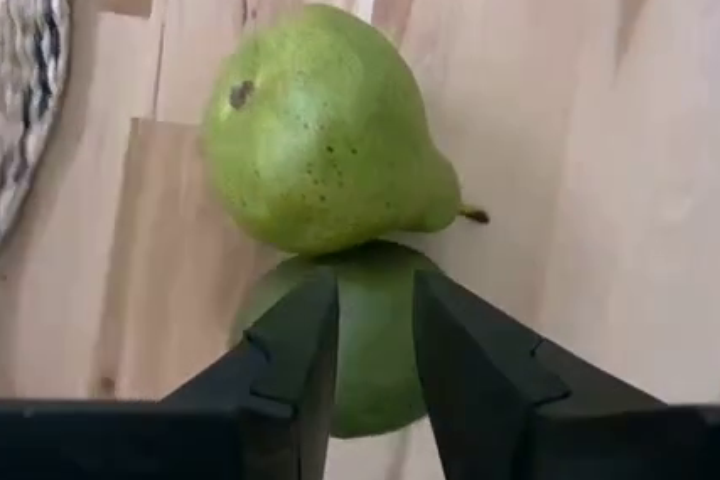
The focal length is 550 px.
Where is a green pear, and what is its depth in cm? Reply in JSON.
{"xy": [333, 172], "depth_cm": 15.8}
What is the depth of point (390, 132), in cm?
16.4
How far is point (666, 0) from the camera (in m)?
0.24
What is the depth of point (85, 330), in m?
0.24
